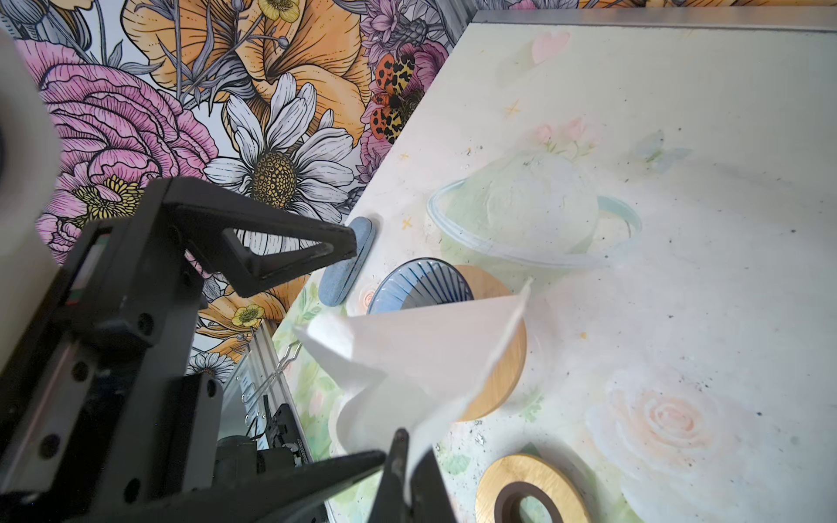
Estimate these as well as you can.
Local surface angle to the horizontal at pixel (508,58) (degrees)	0°
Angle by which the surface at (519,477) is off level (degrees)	3°
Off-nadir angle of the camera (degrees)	41°
